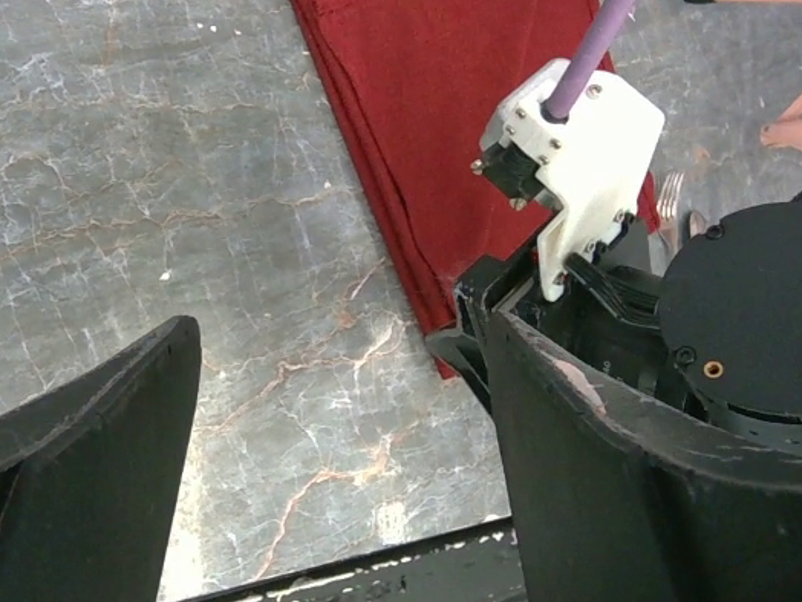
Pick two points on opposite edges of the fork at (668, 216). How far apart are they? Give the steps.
Actual span ≈ 6.3 cm
Endpoints: (667, 247), (671, 172)
Span in pixels = √((671 - 667)² + (247 - 172)²) = 75 px
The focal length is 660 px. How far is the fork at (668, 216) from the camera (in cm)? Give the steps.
Depth = focal length · actual span / span in pixels = 660 · 6.3 / 75 = 55.4 cm
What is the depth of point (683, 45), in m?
0.57
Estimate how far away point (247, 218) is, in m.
0.35
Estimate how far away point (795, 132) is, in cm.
57.3
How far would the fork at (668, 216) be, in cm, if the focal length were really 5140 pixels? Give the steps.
Depth = focal length · actual span / span in pixels = 5140 · 6.3 / 75 = 431.8 cm
